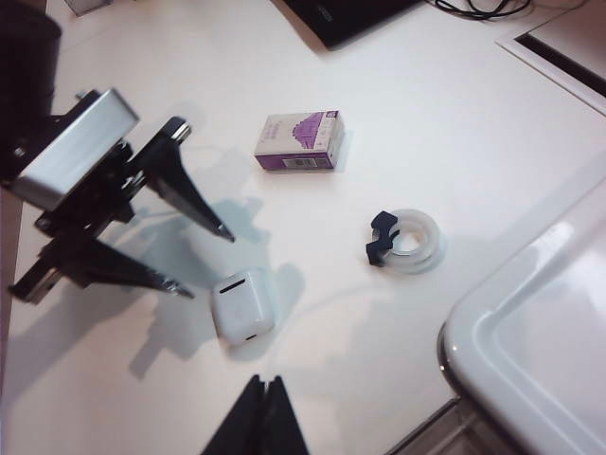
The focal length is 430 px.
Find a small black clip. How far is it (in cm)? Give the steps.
Pixel: (383, 222)
Endpoints: (369, 261), (391, 214)
Apparent span = √((391 - 369)² + (261 - 214)²) = 52 px
True span ≈ 3.9 cm
Distance from the camera = focal length · true span / apparent span = 430 · 3.9 / 52 = 32.2 cm
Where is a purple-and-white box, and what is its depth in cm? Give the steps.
Pixel: (295, 141)
Endpoints: (258, 141), (342, 139)
Apparent span = √((342 - 258)² + (141 - 139)²) = 84 px
True span ≈ 7.9 cm
Distance from the camera = focal length · true span / apparent span = 430 · 7.9 / 84 = 40.4 cm
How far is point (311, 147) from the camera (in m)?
0.384
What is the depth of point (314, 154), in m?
0.386
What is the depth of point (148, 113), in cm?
55.8
